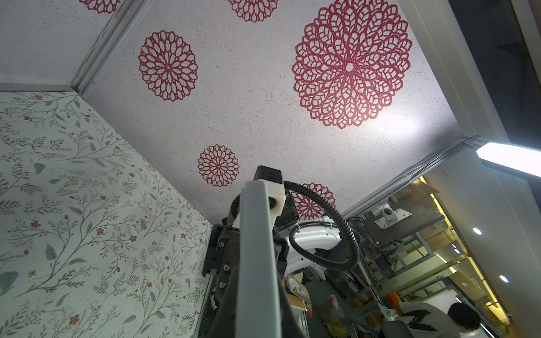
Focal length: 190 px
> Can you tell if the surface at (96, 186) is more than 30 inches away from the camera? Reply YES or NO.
NO.
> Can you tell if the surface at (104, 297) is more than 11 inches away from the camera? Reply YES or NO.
YES.
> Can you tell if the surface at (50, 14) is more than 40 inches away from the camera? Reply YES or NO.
NO.
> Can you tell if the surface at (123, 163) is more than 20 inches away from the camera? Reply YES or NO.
YES.
